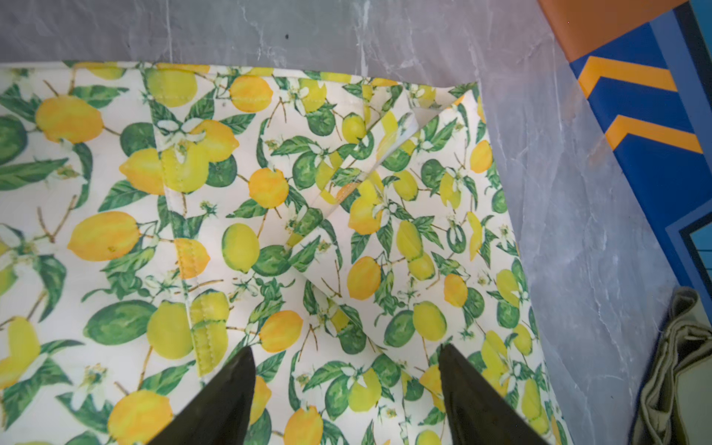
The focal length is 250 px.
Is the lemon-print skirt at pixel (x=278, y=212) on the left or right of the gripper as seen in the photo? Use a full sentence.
Compared with the jaws, the lemon-print skirt at pixel (x=278, y=212) is off to the left.

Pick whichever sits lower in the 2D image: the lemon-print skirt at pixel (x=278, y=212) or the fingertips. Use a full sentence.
In the 2D image, the fingertips appear lower than the lemon-print skirt at pixel (x=278, y=212).

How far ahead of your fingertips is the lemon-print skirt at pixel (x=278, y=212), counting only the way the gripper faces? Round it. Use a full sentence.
Along the gripper's pointing direction, the lemon-print skirt at pixel (x=278, y=212) lies ahead of the fingertips by 8 centimetres.

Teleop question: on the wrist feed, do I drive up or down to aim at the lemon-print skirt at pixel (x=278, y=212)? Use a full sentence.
In the camera picture, the vertical way to aim at the lemon-print skirt at pixel (x=278, y=212) is up.

